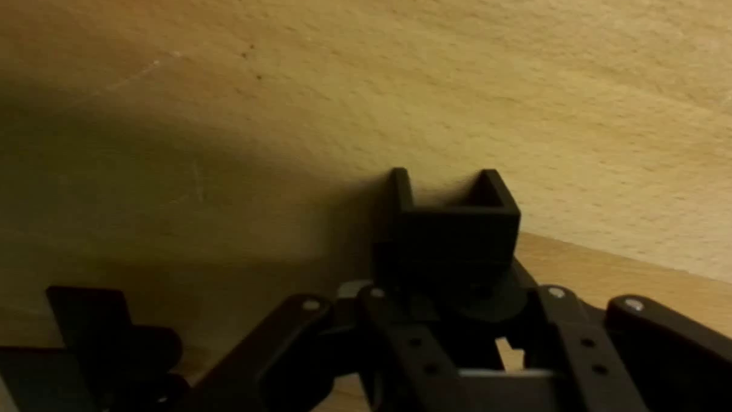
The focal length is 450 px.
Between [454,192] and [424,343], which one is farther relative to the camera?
[454,192]

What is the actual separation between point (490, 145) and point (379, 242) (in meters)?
0.052

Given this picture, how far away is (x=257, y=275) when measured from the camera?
0.589 ft

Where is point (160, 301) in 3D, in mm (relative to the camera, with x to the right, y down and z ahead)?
(-87, 40, 186)

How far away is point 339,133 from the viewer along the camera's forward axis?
149mm

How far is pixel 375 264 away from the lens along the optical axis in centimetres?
15.0

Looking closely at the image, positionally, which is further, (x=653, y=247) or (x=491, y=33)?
(x=653, y=247)

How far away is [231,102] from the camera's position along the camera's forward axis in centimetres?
14.5

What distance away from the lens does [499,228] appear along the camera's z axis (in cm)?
13.5

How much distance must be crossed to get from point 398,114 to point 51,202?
0.429 feet

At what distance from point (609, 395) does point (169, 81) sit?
143 millimetres

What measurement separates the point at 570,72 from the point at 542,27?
17 mm

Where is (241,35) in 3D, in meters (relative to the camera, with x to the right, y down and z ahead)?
(-0.038, -0.051, 0.134)

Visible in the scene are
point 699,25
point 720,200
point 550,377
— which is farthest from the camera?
point 720,200

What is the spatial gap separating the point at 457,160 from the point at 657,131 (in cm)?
6.5

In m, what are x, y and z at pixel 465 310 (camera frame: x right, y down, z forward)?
(0.028, 0.029, 0.124)

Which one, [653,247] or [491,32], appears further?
[653,247]

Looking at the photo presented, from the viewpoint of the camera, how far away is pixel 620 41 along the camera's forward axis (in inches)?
5.29

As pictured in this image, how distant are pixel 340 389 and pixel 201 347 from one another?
0.222ft

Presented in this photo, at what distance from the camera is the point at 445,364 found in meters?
0.089

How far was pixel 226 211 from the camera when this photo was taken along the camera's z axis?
165mm

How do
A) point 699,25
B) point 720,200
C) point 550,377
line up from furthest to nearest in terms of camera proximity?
1. point 720,200
2. point 699,25
3. point 550,377

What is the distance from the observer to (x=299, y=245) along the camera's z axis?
172 millimetres
